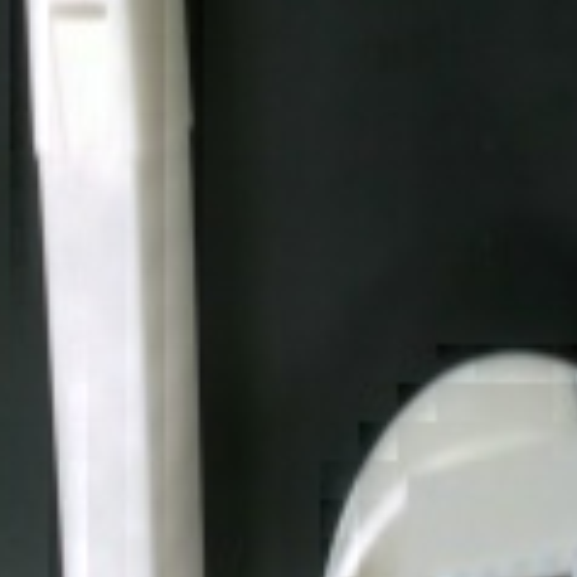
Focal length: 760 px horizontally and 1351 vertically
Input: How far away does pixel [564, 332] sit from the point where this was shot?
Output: Depth: 16.8cm.
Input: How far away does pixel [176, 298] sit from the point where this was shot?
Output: Depth: 17.5cm.
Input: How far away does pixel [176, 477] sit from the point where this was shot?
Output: Depth: 17.7cm.
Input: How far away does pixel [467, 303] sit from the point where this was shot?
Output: Depth: 17.2cm.
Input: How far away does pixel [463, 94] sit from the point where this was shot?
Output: Depth: 16.7cm.
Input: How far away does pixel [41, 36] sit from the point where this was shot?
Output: Depth: 15.3cm.
